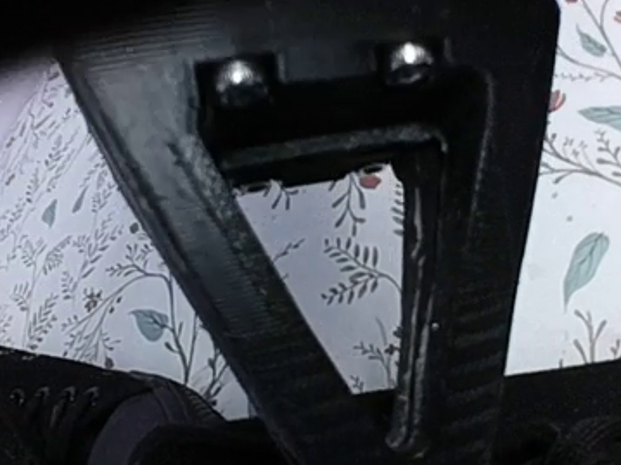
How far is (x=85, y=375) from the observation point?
0.694ft

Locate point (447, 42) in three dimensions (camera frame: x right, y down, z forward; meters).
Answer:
(0.016, -0.023, 0.068)

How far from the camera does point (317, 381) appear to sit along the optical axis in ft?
0.220

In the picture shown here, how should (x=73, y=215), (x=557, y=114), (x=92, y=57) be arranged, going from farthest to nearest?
1. (x=73, y=215)
2. (x=557, y=114)
3. (x=92, y=57)

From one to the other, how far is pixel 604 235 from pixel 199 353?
6.45 inches

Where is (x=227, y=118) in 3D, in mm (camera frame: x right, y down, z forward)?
(-10, -13, 67)

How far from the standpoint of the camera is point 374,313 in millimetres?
203

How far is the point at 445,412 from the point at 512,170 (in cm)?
3.2

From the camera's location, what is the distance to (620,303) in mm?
154

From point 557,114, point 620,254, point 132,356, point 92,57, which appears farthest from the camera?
point 132,356

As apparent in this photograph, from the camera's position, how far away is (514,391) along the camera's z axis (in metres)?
0.123

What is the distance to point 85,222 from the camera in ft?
1.201

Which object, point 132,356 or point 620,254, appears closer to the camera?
point 620,254

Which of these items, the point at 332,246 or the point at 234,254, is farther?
the point at 332,246

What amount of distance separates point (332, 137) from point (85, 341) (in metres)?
0.257

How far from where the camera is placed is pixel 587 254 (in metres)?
0.169

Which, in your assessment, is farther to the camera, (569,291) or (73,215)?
(73,215)

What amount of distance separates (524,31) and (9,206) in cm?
49.5

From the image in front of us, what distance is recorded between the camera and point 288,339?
66mm

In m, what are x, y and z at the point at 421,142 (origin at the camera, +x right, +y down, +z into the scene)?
(0.015, -0.013, 0.080)

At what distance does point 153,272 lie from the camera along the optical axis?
0.291m

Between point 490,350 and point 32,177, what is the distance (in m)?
0.487

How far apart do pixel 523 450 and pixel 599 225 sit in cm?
10.0
